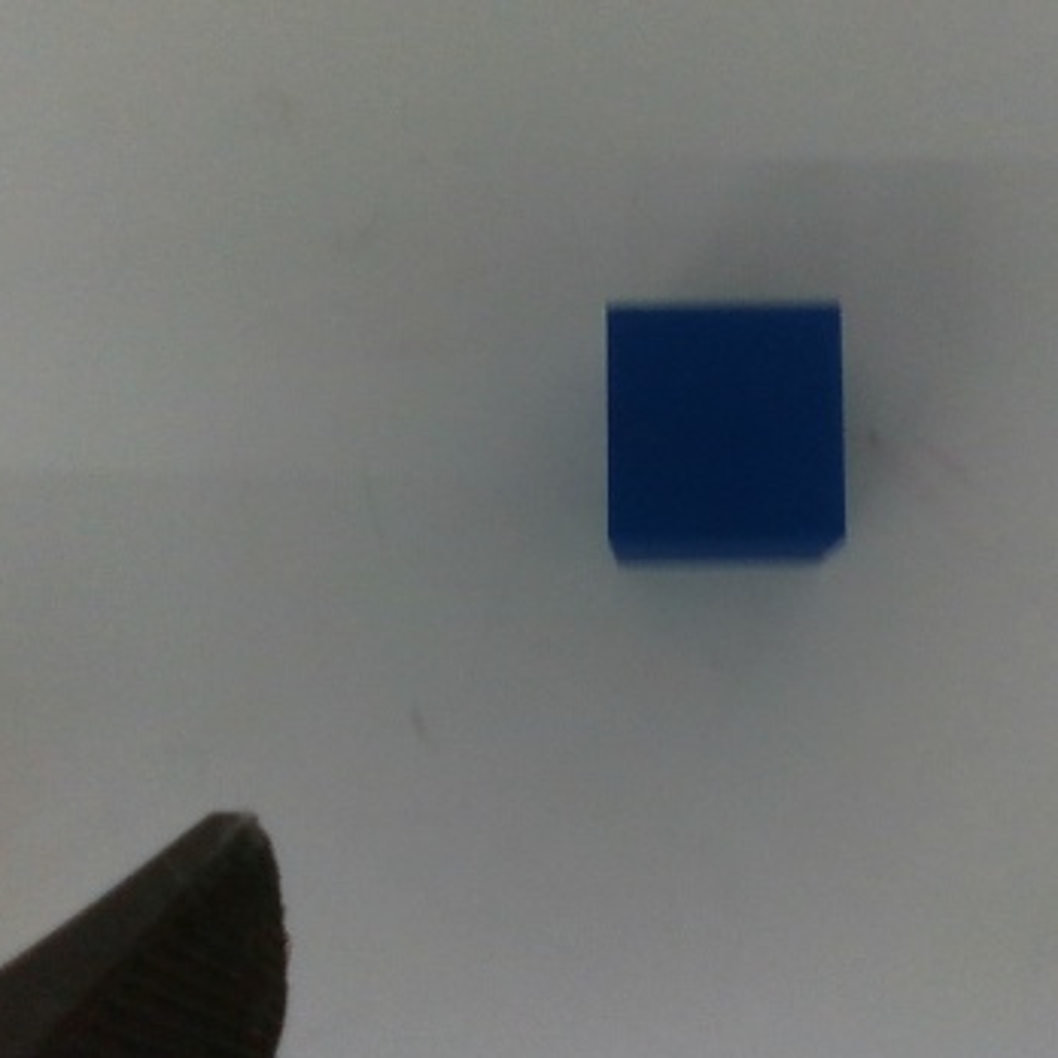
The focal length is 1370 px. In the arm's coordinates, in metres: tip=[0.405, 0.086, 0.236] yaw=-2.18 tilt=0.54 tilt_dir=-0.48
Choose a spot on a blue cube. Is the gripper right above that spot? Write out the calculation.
Blue cube: at (728, 430)
Where the gripper would land: (720, 835)
Gap right in the image ≈ 0.003 m
Gap up in the image ≈ 0.086 m
Image right, in the arm's axes = (cos(yaw), sin(yaw)) = (cos(-2.18), sin(-2.18)) = (-0.572, -0.820)
Image up, in the arm's axes = (-sin(yaw), cos(yaw)) = (0.820, -0.572)
Move = gap right × image right + gap up × image up = 0.003 × (-0.572, -0.820) + 0.086 × (0.820, -0.572) = (0.069, -0.052) m
New position = tip + move = (0.405, 0.086) + (0.069, -0.052) = (0.474, 0.034) m
Distance to move = √(0.069² + (-0.052)²) = 0.086 m
Lined up (within 0.02 m)? 0.086 ≥ 0.02, so no
